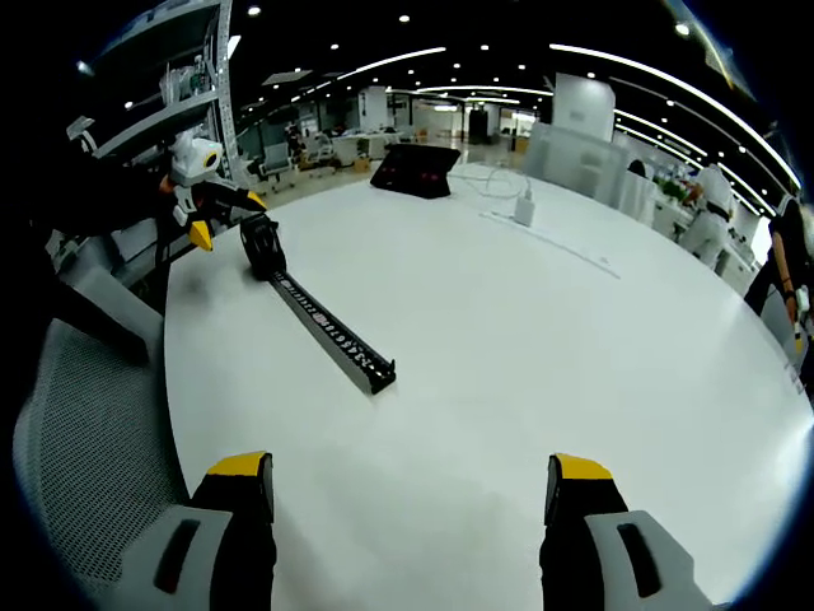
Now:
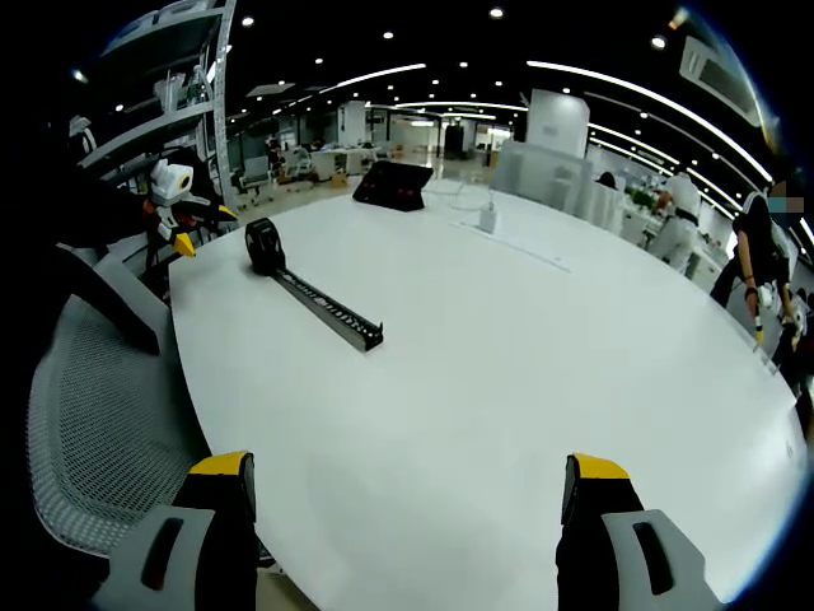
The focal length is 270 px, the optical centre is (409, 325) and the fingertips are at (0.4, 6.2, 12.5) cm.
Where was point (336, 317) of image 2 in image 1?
[337, 344]
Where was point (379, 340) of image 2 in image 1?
[390, 380]
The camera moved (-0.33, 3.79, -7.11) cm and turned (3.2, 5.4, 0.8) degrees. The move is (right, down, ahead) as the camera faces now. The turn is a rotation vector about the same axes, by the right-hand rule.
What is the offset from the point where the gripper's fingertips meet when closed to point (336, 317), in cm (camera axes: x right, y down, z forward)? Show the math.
Same point in image 1: (337, 344)
Lens distortion: small
Without the rotation = (337, 344) rotated by (-3.2, -5.4, -0.8) degrees = (309, 361)
Shift in y = 361 - 317 = 44 px
Pixels from centre = 361 - 325 = 36 px
Depth = (focal length * move down - pixels from centre * move ahead) / shift = (270 * 3.79 - 36 * (-7.11)) / 44 = (1023.3 - (-255.96)) / 44 = 1279.26 / 44 = 29.1 cm
Right of the camera ≈ -8.1 cm
Down from the camera ≈ -0.8 cm
From the fingertips = (right, down, depth) - fingertips = (-8.1, -0.8, 29.1) - (0.4, 6.2, 12.5) = (-8.5, -7.0, 16.6) cm
Would closing now pinch that exact spot? no
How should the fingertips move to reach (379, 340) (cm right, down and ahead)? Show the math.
Same point in image 1: (390, 380)
Lens distortion: small
Without the rotation = (390, 380) rotated by (-3.2, -5.4, -0.8) degrees = (365, 397)
Shift in y = 397 - 340 = 57 px
Pixels from centre = 397 - 325 = 72 px
Depth = (focal length * move down - pixels from centre * move ahead) / shift = (270 * 3.79 - 72 * (-7.11)) / 57 = (1023.3 - (-511.92)) / 57 = 1535.22 / 57 = 26.9 cm
Right of the camera = (x - centre x) * depth / focal length = (379 - 409) * 26.9 / 270 = -3.0 cm
Down from the camera = (y - centre y) * depth / focal length = (340 - 325) * 26.9 / 270 = 1.5 cm
From the fingertips = (right, down, depth) - fingertips = (-3.0, 1.5, 26.9) - (0.4, 6.2, 12.5) = (-3.4, -4.7, 14.4) cm
Would closing now pinch that exact spot? no
